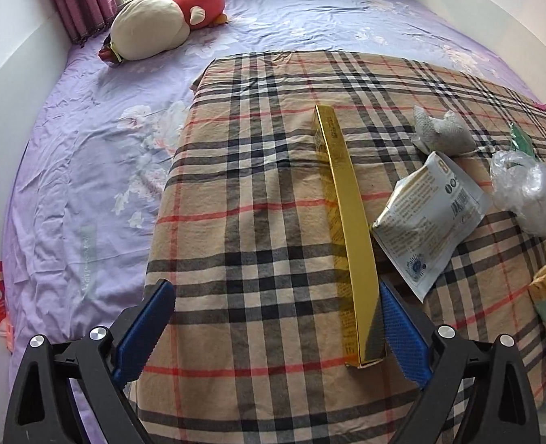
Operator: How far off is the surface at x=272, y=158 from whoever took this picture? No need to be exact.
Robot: 0.16 m
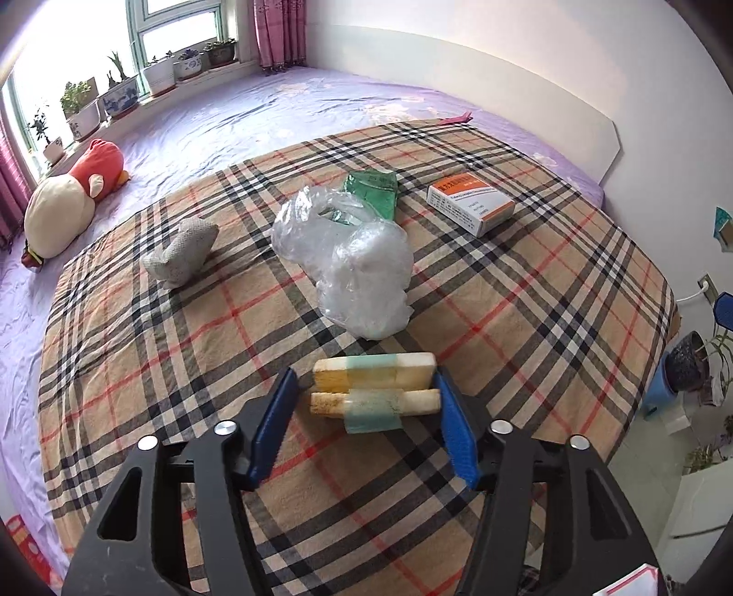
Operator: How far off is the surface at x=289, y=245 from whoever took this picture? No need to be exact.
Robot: 0.12 m
